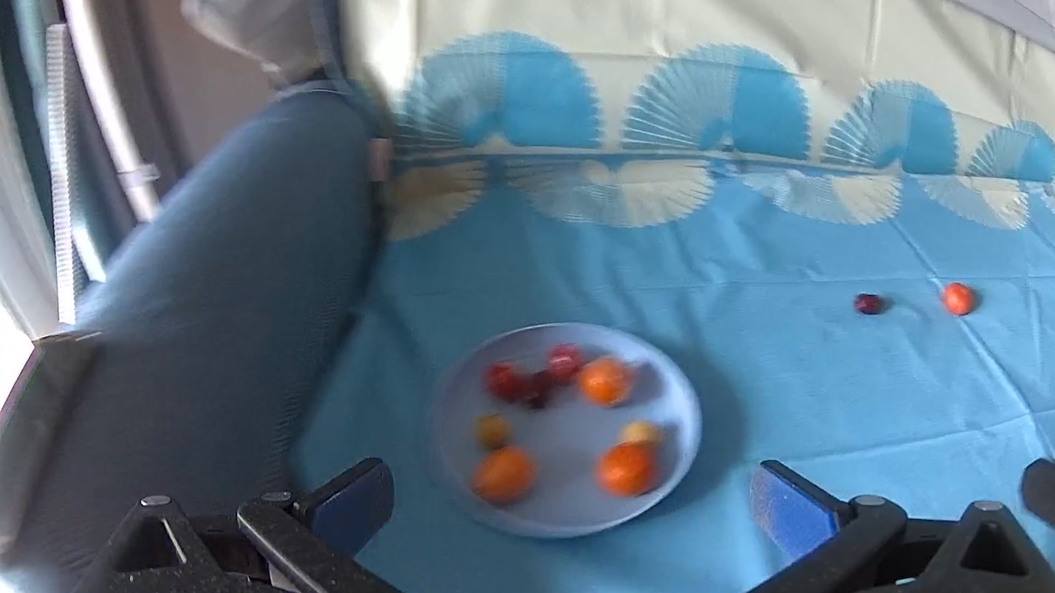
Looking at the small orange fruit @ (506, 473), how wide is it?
44 mm.

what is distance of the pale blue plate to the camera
417 mm.

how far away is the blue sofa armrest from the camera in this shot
329 mm.

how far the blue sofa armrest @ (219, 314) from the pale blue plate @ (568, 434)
275 mm.

